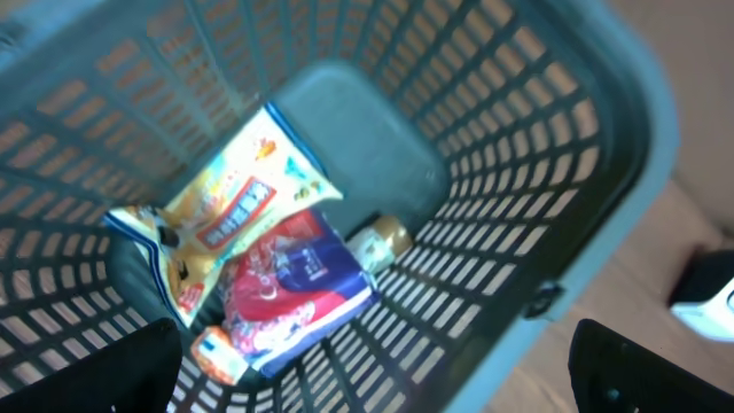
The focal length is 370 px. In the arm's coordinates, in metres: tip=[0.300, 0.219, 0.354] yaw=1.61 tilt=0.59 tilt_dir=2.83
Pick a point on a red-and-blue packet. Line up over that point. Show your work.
Red-and-blue packet: pixel (294, 291)
Spot straight below the gripper: (306, 271)
Error right in the picture ≈ -0.010 m
Error up in the picture ≈ -0.017 m
Picture right, in the arm's axes = (cos(yaw), sin(yaw)) = (cos(1.61), sin(1.61)) = (-0.039, 0.999)
Picture up, in the arm's axes = (-sin(yaw), cos(yaw)) = (-0.999, -0.039)
Move = error right × picture right + error up × picture up = -0.010 × (-0.039, 0.999) + (-0.017) × (-0.999, -0.039) = (0.017, -0.009) m
Target = tip + move = (0.300, 0.219) + (0.017, -0.009) = (0.317, 0.210) m
Length of the move = √(0.017² + (-0.009)²) = 0.019 m
Lined up already (within 0.02 m)? 0.019 < 0.02, so yes
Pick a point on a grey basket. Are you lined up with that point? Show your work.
Grey basket: pixel (552, 172)
Spot straight below the gripper: (306, 271)
Error right in the picture ≈ 0.184 m
Error up in the picture ≈ 0.082 m
Picture right, in the arm's axes = (cos(yaw), sin(yaw)) = (cos(1.61), sin(1.61)) = (-0.039, 0.999)
Picture up, in the arm's axes = (-sin(yaw), cos(yaw)) = (-0.999, -0.039)
Move = error right × picture right + error up × picture up = 0.184 × (-0.039, 0.999) + 0.082 × (-0.999, -0.039) = (-0.089, 0.181) m
Target = tip + move = (0.300, 0.219) + (-0.089, 0.181) = (0.211, 0.400) m
Length of the move = √((-0.089)² + 0.181²) = 0.202 m
Lined up (within 0.02 m)? 0.202 ≥ 0.02, so no
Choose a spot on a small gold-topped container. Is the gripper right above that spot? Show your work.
Small gold-topped container: pixel (380, 240)
Spot straight below the gripper: (306, 271)
Error right in the picture ≈ 0.081 m
Error up in the picture ≈ 0.028 m
Picture right, in the arm's axes = (cos(yaw), sin(yaw)) = (cos(1.61), sin(1.61)) = (-0.039, 0.999)
Picture up, in the arm's axes = (-sin(yaw), cos(yaw)) = (-0.999, -0.039)
Move = error right × picture right + error up × picture up = 0.081 × (-0.039, 0.999) + 0.028 × (-0.999, -0.039) = (-0.031, 0.080) m
Target = tip + move = (0.300, 0.219) + (-0.031, 0.080) = (0.269, 0.299) m
Length of the move = √((-0.031)² + 0.080²) = 0.086 m
Lined up (within 0.02 m)? 0.086 ≥ 0.02, so no
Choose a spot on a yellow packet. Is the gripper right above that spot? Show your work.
Yellow packet: pixel (228, 201)
Spot straight below the gripper: (306, 271)
Error right in the picture ≈ -0.076 m
Error up in the picture ≈ 0.065 m
Picture right, in the arm's axes = (cos(yaw), sin(yaw)) = (cos(1.61), sin(1.61)) = (-0.039, 0.999)
Picture up, in the arm's axes = (-sin(yaw), cos(yaw)) = (-0.999, -0.039)
Move = error right × picture right + error up × picture up = -0.076 × (-0.039, 0.999) + 0.065 × (-0.999, -0.039) = (-0.062, -0.078) m
Target = tip + move = (0.300, 0.219) + (-0.062, -0.078) = (0.238, 0.141) m
Length of the move = √((-0.062)² + (-0.078)²) = 0.100 m
Lined up (within 0.02 m)? 0.100 ≥ 0.02, so no
